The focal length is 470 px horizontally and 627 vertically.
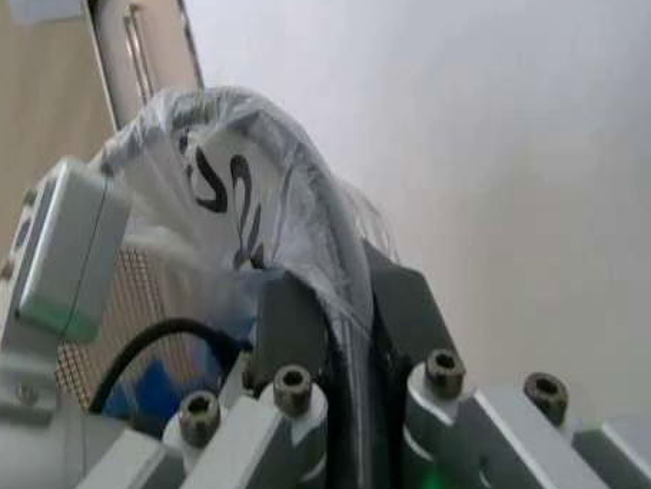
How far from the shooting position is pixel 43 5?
1.917 m

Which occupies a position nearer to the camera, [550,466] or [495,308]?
[550,466]

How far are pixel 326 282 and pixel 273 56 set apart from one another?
0.664 metres

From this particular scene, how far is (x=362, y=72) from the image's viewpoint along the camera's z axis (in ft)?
2.038

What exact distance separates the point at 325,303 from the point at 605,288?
0.446m

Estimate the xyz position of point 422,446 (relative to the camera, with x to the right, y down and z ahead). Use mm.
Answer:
(18, 29, 91)

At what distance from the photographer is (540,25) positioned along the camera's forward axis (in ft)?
1.543

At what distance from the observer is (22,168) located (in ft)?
5.901

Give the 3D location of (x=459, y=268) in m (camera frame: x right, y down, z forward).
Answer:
(0.158, 0.022, 0.572)

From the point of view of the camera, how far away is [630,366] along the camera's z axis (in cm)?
46.5

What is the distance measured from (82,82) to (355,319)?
7.328 feet

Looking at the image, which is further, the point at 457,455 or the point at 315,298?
the point at 315,298

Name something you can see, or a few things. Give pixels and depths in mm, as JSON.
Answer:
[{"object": "white wall", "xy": [514, 86], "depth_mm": 496}]

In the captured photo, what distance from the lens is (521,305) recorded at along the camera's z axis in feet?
1.735

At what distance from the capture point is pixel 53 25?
1933mm

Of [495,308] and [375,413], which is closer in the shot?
[375,413]

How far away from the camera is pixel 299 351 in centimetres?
10.0

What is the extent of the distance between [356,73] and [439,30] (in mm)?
124
